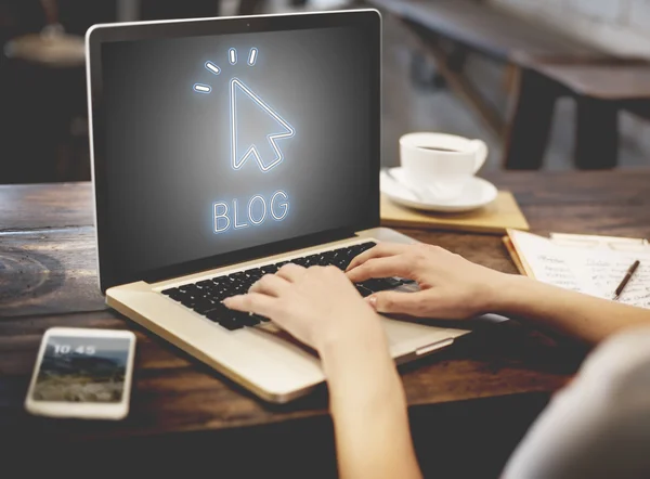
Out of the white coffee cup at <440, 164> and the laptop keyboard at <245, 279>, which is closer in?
The laptop keyboard

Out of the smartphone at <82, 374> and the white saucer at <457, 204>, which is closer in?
The smartphone

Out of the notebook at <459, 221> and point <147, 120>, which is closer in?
Point <147, 120>

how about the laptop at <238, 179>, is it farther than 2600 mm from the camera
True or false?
False

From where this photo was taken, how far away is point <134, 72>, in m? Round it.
1.02 m

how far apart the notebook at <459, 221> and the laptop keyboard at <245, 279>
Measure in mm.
283 mm

